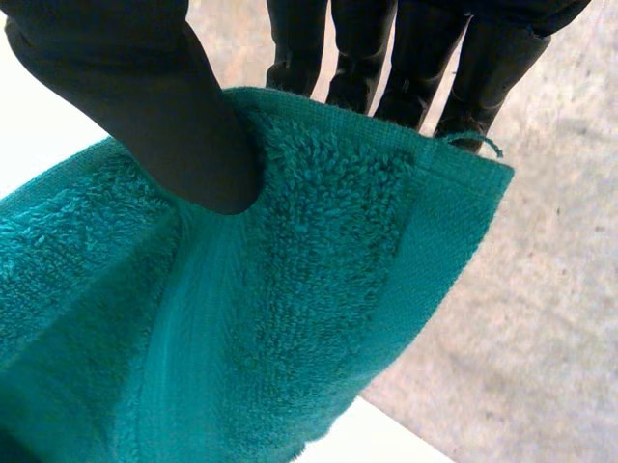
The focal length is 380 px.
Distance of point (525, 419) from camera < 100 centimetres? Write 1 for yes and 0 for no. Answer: 1
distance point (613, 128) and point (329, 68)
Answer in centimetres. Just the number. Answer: 46.0
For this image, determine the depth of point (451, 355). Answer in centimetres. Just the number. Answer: 64.0
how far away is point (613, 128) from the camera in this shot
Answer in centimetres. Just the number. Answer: 54.4
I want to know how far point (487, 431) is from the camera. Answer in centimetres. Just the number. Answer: 62.2
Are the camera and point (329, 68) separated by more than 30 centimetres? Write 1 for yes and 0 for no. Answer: 1
